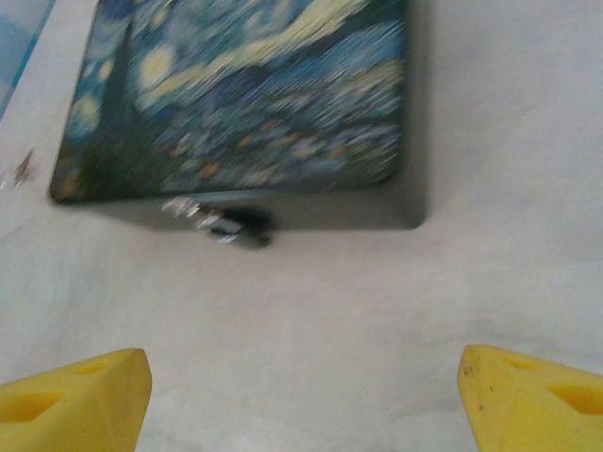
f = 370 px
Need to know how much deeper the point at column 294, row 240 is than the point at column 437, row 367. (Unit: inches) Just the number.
2.3
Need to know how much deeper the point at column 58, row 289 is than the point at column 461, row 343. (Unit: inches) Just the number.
6.8
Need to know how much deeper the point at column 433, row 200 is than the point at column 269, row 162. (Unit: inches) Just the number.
1.8
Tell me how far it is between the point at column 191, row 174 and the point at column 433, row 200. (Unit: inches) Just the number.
5.5
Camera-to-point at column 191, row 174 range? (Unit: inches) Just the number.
7.7
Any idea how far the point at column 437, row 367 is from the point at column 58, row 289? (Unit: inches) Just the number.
14.0
